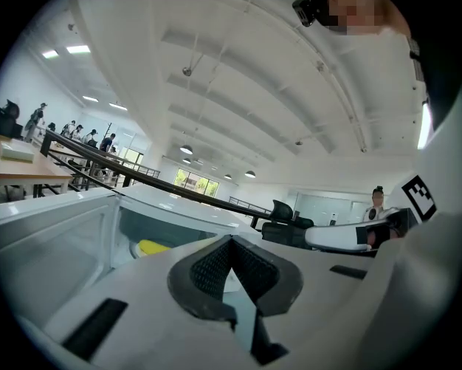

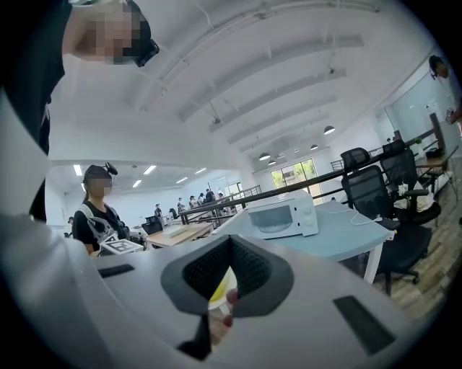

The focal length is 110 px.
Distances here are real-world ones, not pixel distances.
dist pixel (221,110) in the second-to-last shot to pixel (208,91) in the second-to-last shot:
87 cm
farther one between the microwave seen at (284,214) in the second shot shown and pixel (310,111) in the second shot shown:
pixel (310,111) in the second shot shown
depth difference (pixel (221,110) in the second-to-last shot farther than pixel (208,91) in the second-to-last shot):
75 cm
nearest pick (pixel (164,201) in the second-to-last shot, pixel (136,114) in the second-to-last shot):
pixel (164,201) in the second-to-last shot
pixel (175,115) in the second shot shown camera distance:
277 cm
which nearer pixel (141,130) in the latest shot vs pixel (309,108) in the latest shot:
pixel (141,130) in the latest shot
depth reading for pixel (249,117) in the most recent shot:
418 cm
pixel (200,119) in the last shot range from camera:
342 cm
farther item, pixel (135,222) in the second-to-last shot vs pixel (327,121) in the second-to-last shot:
pixel (327,121) in the second-to-last shot
